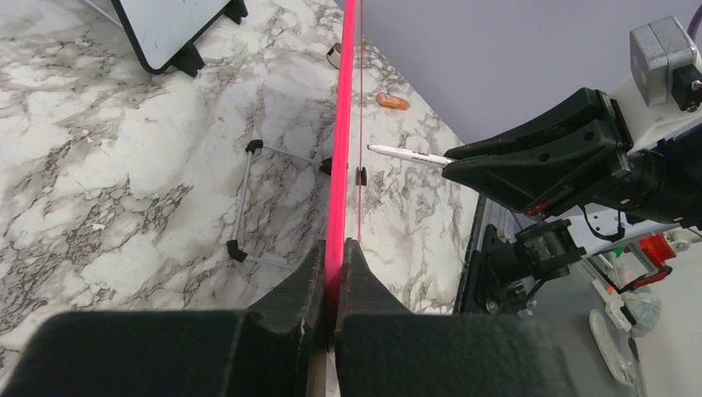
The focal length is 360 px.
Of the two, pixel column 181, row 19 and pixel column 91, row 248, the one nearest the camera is pixel column 91, row 248.
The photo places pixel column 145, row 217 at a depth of thirty-three centimetres.
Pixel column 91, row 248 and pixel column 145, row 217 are five centimetres apart.
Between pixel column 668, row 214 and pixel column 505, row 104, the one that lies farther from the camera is pixel column 505, row 104.
